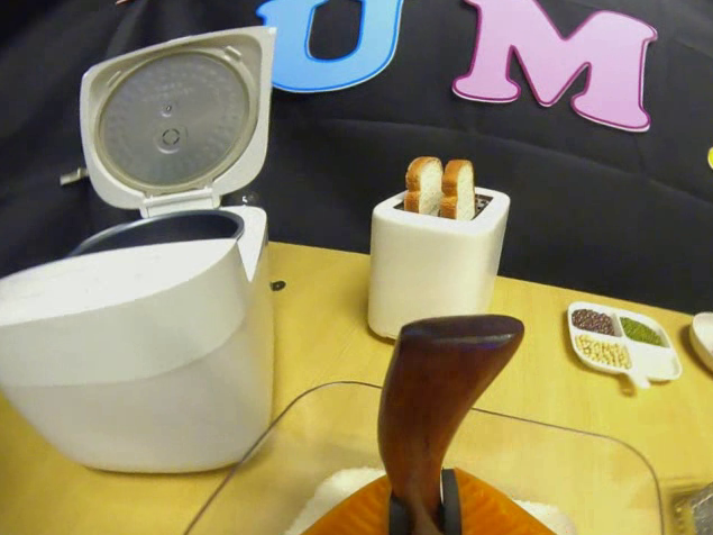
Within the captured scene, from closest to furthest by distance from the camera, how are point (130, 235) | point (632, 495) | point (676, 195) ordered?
point (632, 495) → point (130, 235) → point (676, 195)

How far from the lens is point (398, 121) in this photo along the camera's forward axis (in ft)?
2.029

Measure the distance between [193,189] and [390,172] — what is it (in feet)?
1.271

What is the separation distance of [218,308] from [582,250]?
2.104 ft

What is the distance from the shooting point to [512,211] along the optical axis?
0.609 m

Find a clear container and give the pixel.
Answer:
(244,465)

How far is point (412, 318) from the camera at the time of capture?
372 mm

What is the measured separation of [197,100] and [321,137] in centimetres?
36.6

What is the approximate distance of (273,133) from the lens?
69.4cm

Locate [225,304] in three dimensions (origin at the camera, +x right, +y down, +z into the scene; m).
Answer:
(-0.070, 0.020, 0.182)

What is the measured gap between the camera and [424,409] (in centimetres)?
8.0

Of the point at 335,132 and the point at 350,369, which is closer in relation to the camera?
the point at 350,369

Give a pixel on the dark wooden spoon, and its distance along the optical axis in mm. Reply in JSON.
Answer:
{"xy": [435, 397], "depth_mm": 78}

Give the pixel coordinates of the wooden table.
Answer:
[75, 534]

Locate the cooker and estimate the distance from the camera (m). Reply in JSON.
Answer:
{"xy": [129, 354], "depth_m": 0.150}

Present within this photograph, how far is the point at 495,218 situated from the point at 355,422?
0.871 feet

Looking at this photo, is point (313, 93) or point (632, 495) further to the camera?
point (313, 93)

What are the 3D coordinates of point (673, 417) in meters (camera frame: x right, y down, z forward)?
(0.331, 0.171, 0.238)

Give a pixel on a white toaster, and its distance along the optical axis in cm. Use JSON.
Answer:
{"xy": [438, 257], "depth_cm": 33.3}

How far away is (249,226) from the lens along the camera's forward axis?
34.2cm

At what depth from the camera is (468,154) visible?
598mm

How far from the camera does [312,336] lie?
42.5cm
